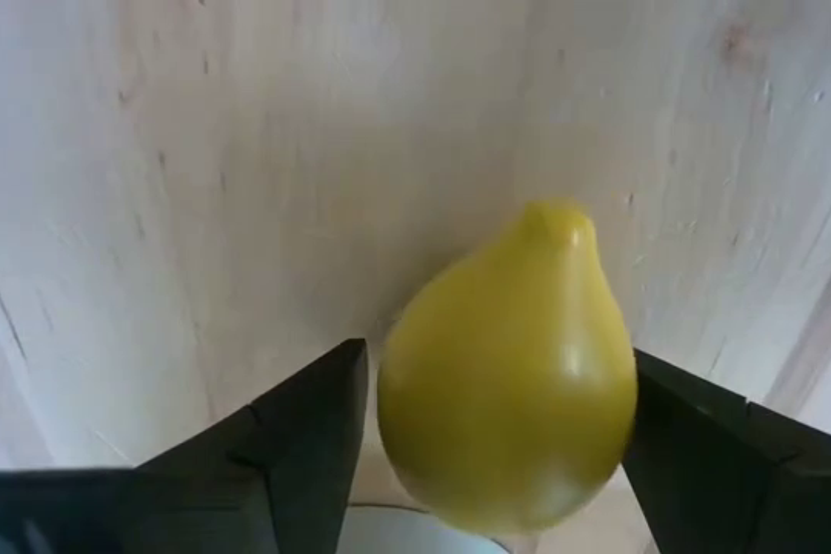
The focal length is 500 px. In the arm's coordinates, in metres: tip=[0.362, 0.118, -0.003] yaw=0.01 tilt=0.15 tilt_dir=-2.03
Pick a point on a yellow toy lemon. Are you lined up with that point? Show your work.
Yellow toy lemon: pixel (507, 383)
Going straight down, the gripper lands at: (498, 360)
Error right in the picture ≈ -0.001 m
Error up in the picture ≈ 0.018 m (measured in the arm's xy plane; from this camera angle, the point appears below the landing spot)
Picture right, in the arm's axes = (cos(yaw), sin(yaw)) = (cos(0.01), sin(0.01)) = (1.000, 0.010)
Picture up, in the arm's axes = (-sin(yaw), cos(yaw)) = (-0.010, 1.000)
Move = error right · picture right + error up · picture up = -0.001 · (1.000, 0.010) + 0.018 · (-0.010, 1.000) = (-0.001, 0.018) m
Target = tip + move = (0.362, 0.118) + (-0.001, 0.018) = (0.361, 0.136) m
Length of the move = √((-0.001)² + 0.018²) = 0.018 m
Lined up (within 0.02 m)? 0.018 < 0.02, so yes
